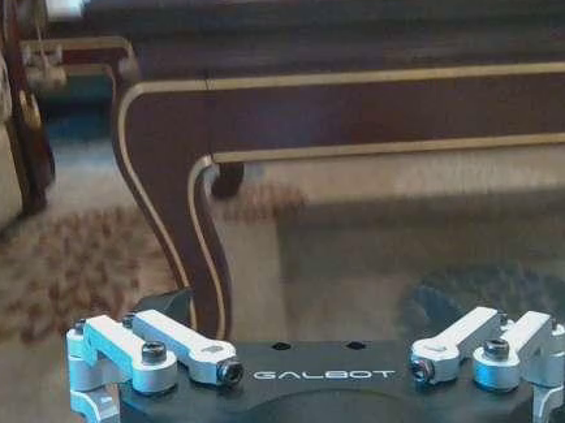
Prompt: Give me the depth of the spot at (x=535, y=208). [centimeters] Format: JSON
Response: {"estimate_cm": 125.7}

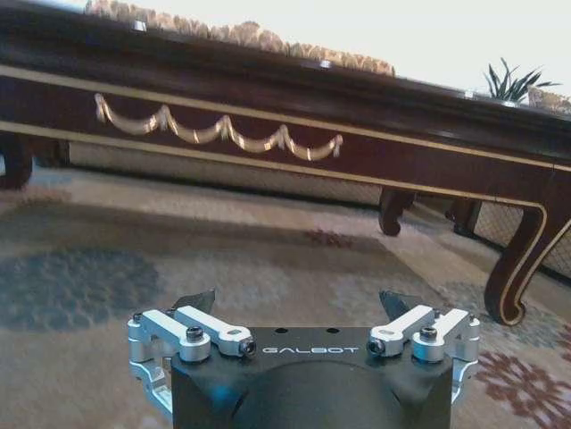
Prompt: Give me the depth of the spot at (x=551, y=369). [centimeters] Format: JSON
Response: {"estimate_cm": 72.1}

